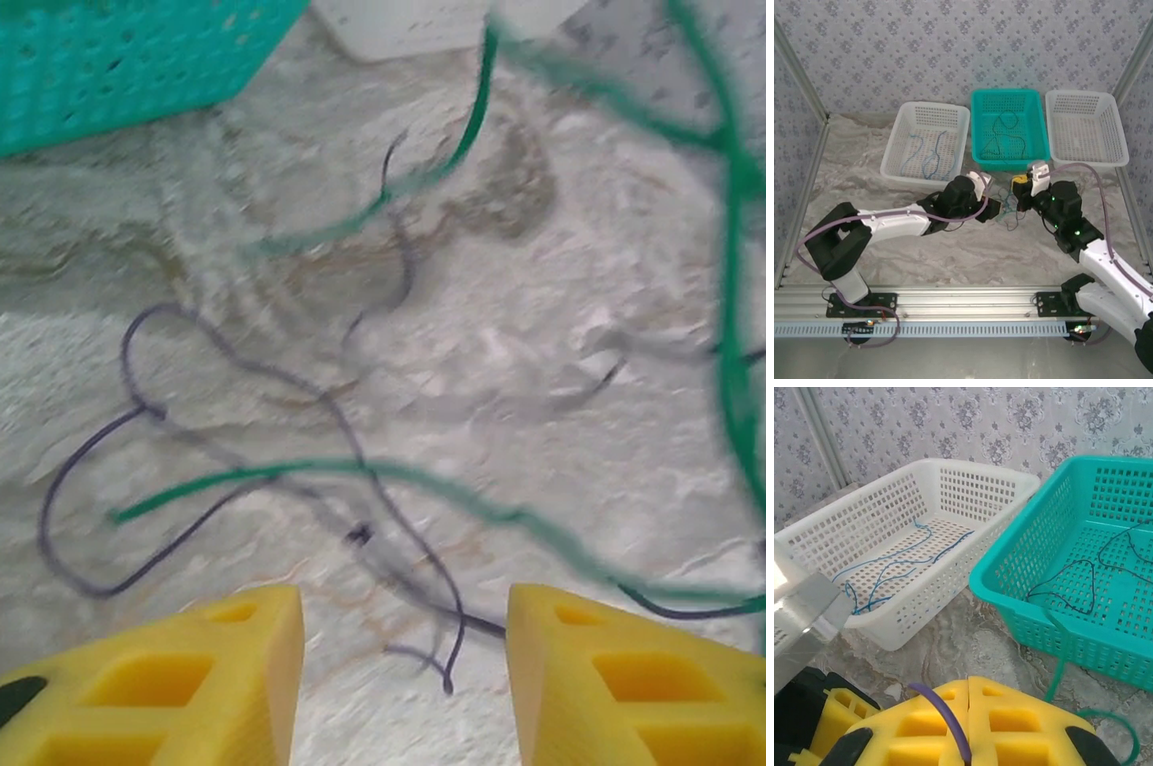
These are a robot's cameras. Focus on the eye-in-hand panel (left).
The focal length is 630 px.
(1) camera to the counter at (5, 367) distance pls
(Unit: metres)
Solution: 0.198 m
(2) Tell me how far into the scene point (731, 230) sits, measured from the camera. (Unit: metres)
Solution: 0.447 m
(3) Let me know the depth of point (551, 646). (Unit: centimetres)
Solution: 7.0 cm
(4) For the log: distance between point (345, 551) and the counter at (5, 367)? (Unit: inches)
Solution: 4.9 in
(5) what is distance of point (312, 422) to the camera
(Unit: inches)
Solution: 9.3 in
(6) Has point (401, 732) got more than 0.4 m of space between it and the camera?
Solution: no
